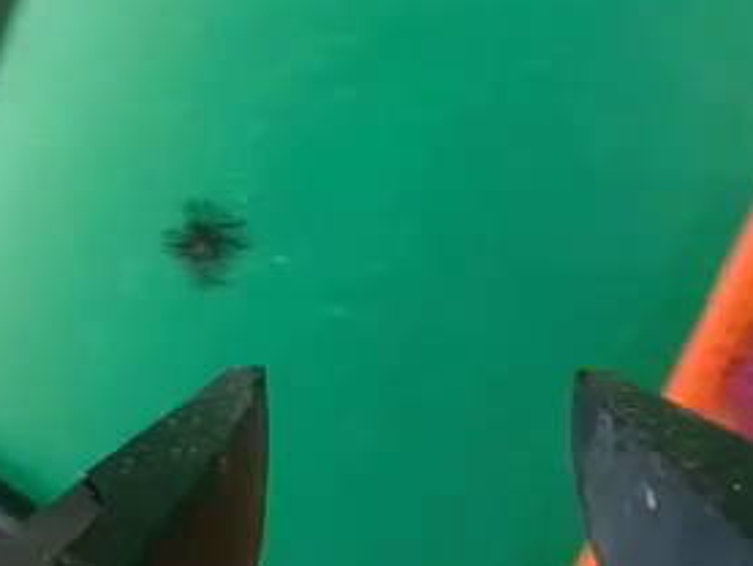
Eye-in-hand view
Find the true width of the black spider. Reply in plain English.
Something like 29 millimetres.

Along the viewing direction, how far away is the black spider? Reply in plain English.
The camera is 340 millimetres from the black spider.

